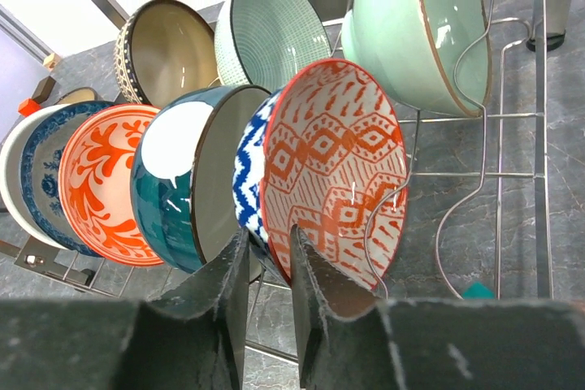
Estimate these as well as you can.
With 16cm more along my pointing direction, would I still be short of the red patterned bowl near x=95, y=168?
no
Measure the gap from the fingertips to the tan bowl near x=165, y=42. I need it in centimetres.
23.6
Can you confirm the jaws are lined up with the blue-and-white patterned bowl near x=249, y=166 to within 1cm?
no
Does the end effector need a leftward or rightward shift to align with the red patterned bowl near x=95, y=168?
left
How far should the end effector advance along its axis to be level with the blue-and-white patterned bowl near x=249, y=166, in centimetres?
1.1
